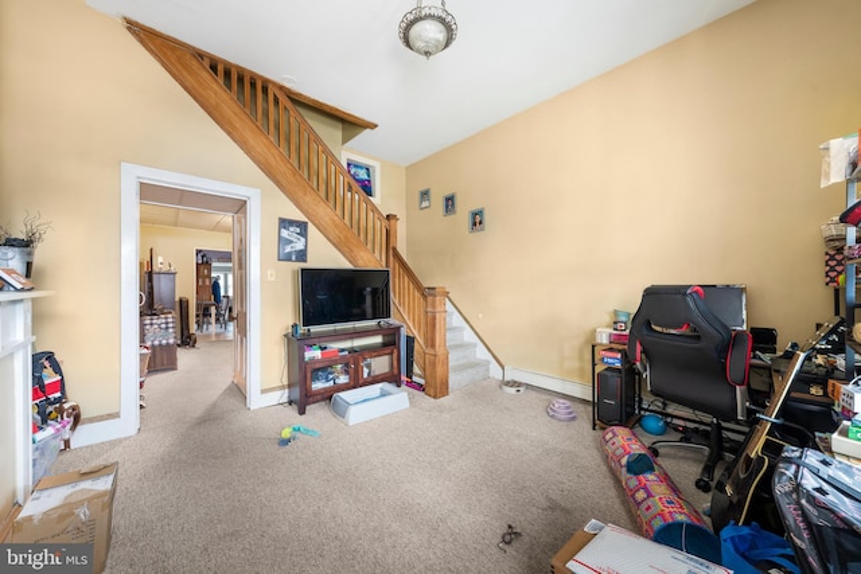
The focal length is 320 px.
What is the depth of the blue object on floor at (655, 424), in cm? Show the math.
Opposite edges: (639, 424), (667, 424)
Real size ≈ 21.9 cm
Size in pixels = 667 − 639 = 28 px
Depth = focal length × real size / size in pixels = 320 × 21.9 / 28 = 250.3 cm
